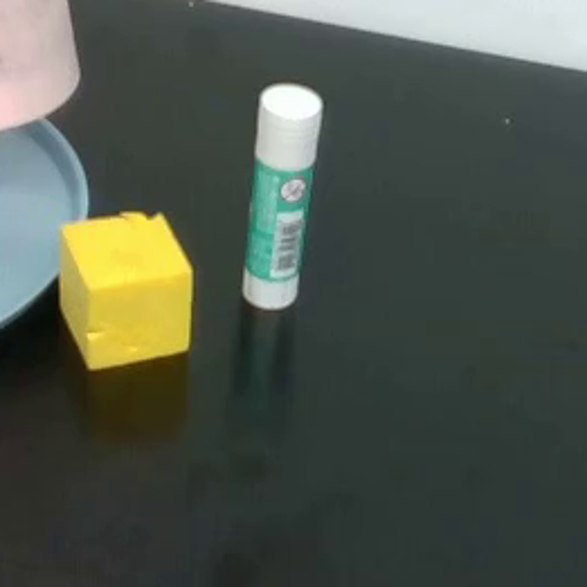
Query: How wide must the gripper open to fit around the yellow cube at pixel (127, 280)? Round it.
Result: 4 centimeters
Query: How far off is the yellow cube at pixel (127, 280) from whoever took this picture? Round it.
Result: 37 centimeters
